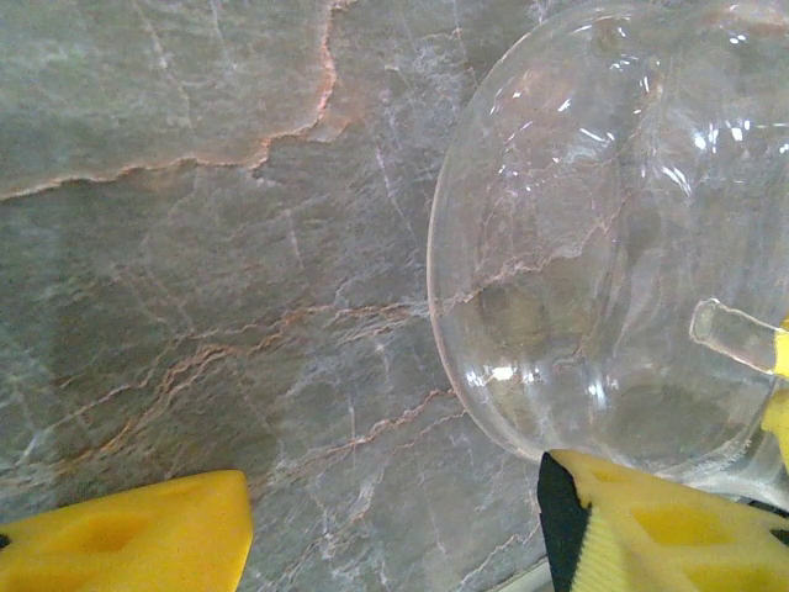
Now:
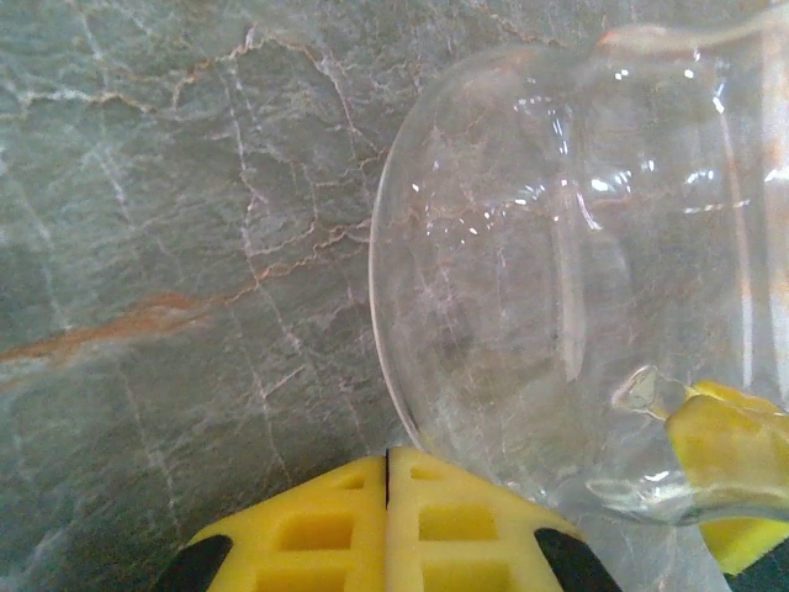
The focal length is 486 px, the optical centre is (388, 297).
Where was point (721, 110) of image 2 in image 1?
out of view
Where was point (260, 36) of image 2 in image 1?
out of view
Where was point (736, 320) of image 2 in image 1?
out of view
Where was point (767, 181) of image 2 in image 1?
out of view
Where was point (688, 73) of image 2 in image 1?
out of view
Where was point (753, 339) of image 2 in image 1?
out of view
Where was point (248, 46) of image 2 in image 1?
out of view
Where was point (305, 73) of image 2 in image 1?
out of view
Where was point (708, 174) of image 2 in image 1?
out of view
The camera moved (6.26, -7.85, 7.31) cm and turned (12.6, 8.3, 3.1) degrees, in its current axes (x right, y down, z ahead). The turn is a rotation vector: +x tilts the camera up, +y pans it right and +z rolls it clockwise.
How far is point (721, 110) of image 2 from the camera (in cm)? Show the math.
In image 1: out of view, so can't triangulate
Estimated depth ≈ 26.4 cm
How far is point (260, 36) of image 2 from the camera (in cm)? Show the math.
In image 1: out of view, so can't triangulate
Estimated depth ≈ 8.5 cm
